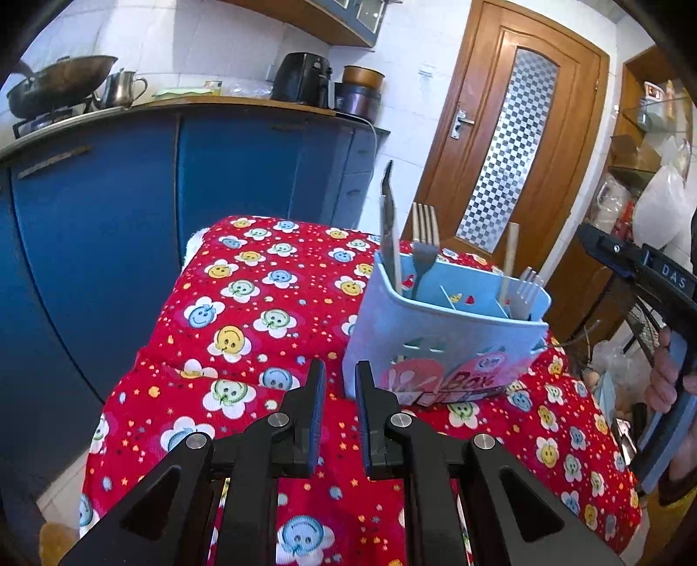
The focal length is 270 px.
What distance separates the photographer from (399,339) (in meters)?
0.169

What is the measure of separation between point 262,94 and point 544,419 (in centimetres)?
116.5

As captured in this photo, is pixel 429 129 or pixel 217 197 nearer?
pixel 217 197

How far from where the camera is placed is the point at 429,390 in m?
0.203

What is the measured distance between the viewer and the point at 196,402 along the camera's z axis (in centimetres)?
17.0

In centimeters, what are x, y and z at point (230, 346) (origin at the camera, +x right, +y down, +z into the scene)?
(-10.3, 4.4, 23.0)

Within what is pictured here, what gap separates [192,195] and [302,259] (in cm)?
39.9

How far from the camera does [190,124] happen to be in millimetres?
419

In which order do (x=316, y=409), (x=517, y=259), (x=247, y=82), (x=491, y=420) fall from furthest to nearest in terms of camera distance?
(x=517, y=259), (x=247, y=82), (x=491, y=420), (x=316, y=409)

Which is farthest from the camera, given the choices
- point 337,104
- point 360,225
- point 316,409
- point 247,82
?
point 360,225

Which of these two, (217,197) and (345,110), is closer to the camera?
(217,197)

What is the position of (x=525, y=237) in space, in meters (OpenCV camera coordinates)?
(1.036, -0.347, 1.242)

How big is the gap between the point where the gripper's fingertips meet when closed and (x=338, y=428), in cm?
8.3

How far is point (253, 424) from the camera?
2.91 inches

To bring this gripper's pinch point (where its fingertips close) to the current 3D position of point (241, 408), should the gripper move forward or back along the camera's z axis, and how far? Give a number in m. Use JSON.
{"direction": "forward", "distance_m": 0.048}

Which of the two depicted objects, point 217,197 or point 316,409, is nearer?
point 316,409

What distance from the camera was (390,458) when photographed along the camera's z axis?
0.221 feet

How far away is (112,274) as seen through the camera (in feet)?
1.379

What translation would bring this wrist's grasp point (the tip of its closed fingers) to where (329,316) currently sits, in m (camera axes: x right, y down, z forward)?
(-0.014, -0.016, 0.153)

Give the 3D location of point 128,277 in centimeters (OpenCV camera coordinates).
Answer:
(-48.4, -4.7, 46.7)

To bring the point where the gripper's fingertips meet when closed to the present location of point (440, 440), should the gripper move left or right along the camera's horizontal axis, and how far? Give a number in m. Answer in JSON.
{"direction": "right", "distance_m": 0.029}

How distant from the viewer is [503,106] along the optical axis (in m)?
0.956

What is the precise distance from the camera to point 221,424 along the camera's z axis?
164mm

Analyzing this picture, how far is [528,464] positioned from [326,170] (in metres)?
1.124

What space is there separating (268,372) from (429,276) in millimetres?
159

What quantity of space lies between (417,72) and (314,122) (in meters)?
0.866

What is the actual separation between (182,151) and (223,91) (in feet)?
2.163
